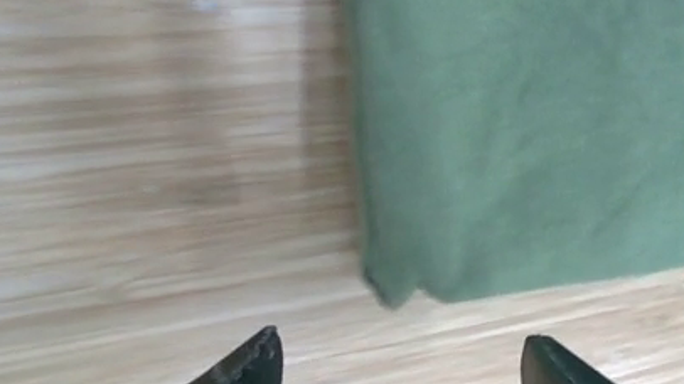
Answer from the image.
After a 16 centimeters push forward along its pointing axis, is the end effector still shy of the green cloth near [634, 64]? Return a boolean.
false

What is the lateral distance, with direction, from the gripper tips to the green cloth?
The arm's lateral step to align the jaws with the green cloth is 7 centimeters to the right.

